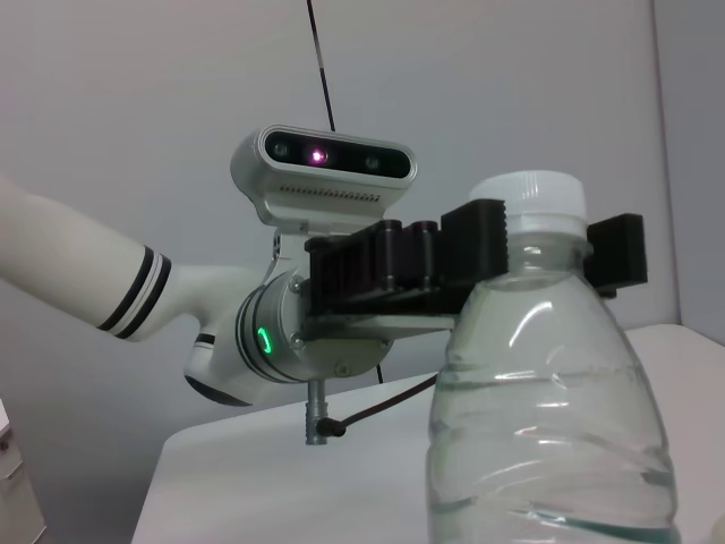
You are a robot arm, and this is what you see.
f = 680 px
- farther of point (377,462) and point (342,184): point (377,462)
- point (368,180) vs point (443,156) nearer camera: point (368,180)
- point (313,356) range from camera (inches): 9.8
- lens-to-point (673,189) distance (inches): 30.1
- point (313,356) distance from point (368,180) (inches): 3.6
